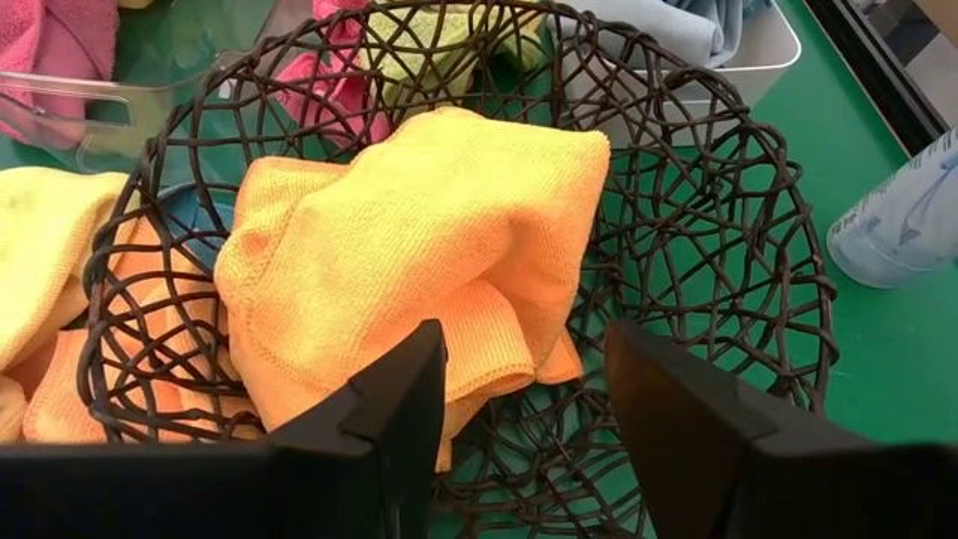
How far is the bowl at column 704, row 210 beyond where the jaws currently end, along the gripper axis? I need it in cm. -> Depth-wise, along the approach, the bowl at column 704, row 210 lies in front of the fingers by 17.9 centimeters.
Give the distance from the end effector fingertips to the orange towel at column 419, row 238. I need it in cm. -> The gap between the jaw tips and the orange towel at column 419, row 238 is about 8.3 centimeters.
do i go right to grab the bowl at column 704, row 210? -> yes
